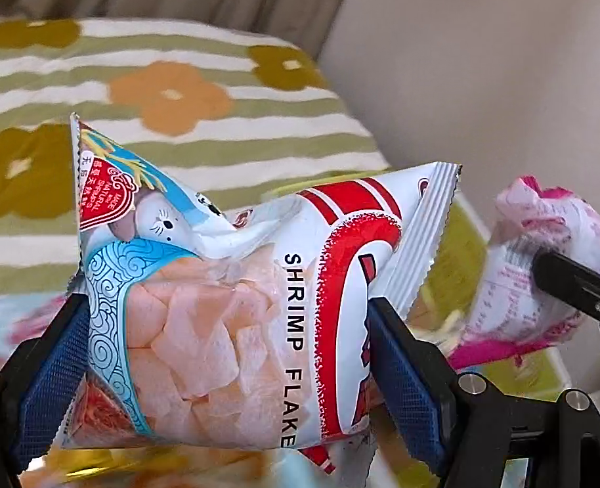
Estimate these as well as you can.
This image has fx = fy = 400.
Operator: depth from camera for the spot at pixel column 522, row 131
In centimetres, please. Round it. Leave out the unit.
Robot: 86
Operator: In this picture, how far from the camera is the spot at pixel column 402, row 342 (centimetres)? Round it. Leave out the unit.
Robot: 10
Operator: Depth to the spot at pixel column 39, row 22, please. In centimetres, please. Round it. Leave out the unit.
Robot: 84
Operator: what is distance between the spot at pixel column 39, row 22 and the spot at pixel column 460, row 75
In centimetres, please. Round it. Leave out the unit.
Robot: 119
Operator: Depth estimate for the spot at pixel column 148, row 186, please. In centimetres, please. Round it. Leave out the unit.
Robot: 11
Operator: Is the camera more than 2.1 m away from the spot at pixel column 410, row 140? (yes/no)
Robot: no
